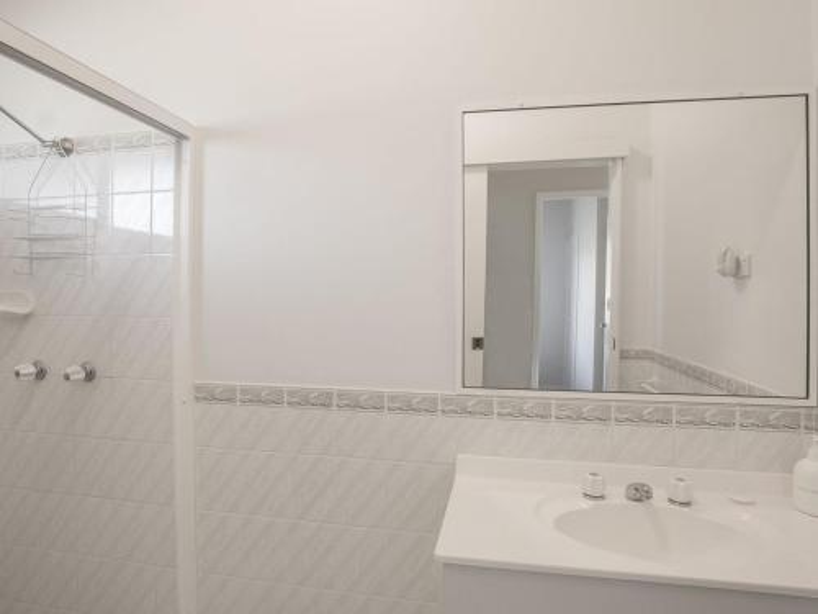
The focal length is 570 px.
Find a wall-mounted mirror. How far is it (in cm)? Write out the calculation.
Pixel: (640, 246)
Opposite edges: (467, 252), (807, 243)
Span in the image = √((807 - 467)² + (252 - 243)²) = 340 px
True span ≈ 85.7 cm
Depth = focal length · true span / span in the image = 570 · 85.7 / 340 = 143.7 cm
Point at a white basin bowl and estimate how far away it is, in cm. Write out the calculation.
Pixel: (645, 531)
Opposite edges: (553, 521), (738, 539)
Span in the image = √((738 - 553)² + (539 - 521)²) = 186 px
True span ≈ 43.1 cm
Depth = focal length · true span / span in the image = 570 · 43.1 / 186 = 132.1 cm
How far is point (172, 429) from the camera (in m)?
1.647
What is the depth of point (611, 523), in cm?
134.1
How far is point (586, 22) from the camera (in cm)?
143.2
